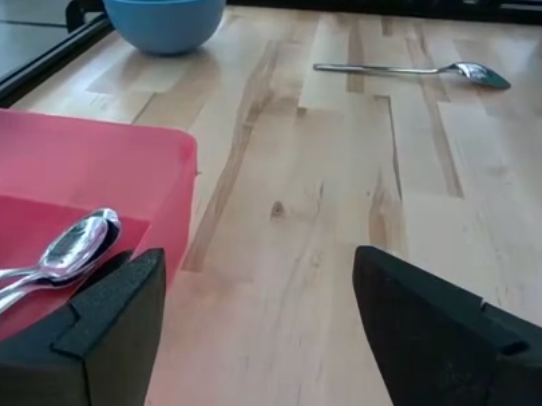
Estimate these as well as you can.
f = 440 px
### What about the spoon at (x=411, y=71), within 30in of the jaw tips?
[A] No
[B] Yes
[B]

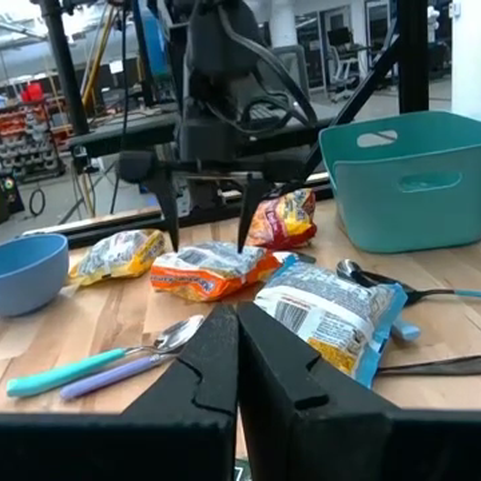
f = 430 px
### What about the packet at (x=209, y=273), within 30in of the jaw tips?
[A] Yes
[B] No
[A]

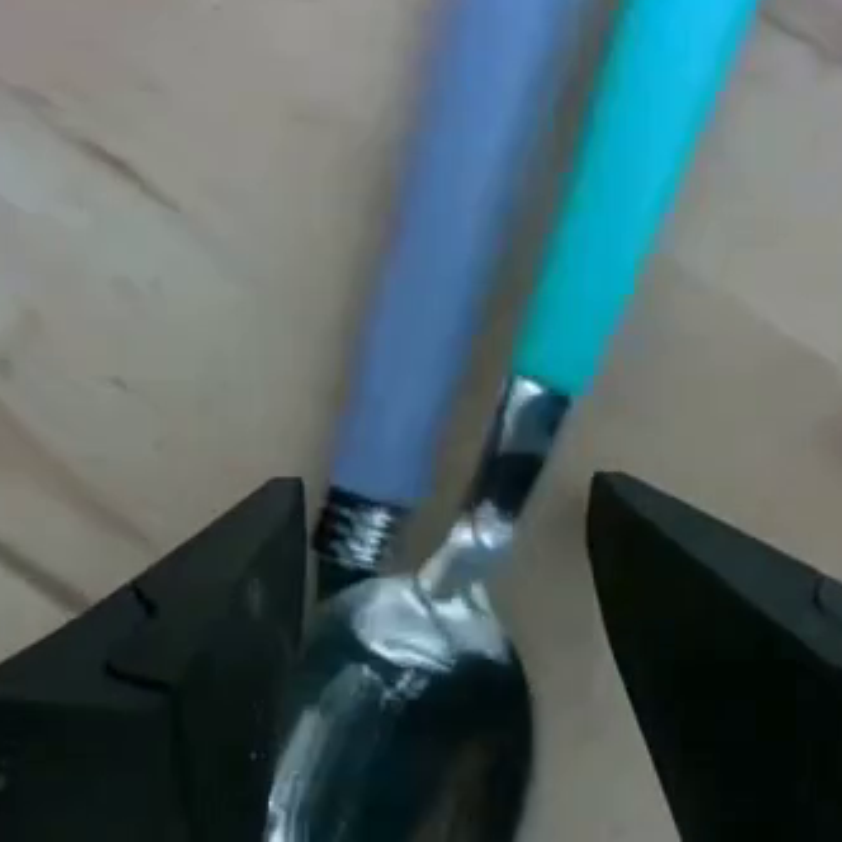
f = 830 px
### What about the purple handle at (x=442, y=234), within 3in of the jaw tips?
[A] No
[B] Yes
[B]

